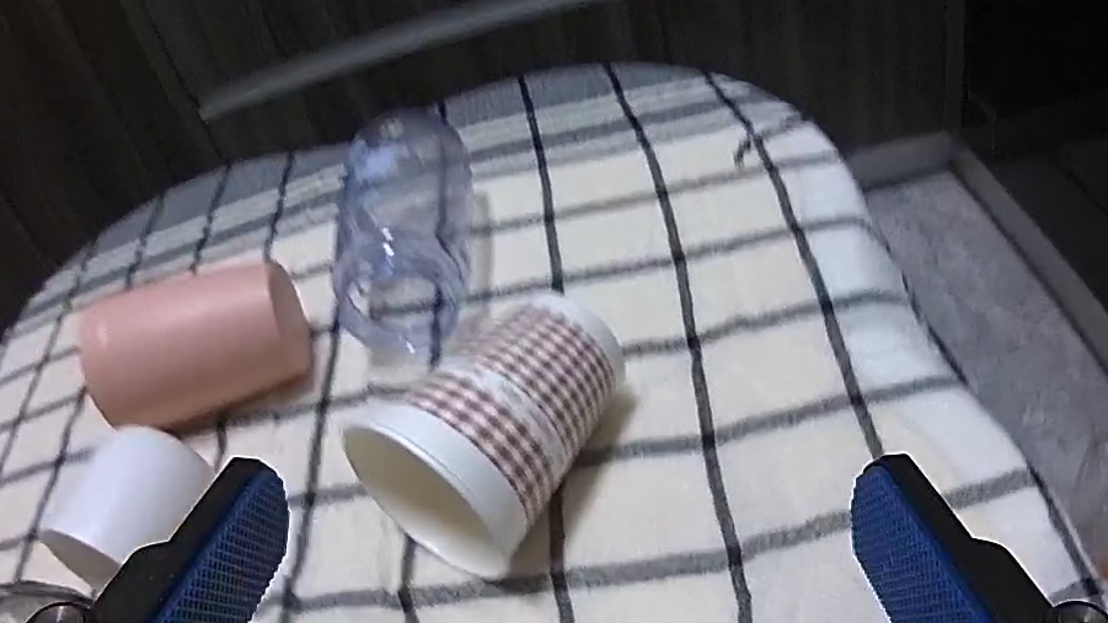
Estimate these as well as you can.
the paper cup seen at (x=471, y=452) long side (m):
0.107
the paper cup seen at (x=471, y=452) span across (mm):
57
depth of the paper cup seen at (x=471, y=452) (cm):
22.8
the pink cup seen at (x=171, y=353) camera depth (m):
0.317
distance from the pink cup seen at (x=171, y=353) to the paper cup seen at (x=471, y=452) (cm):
17.9
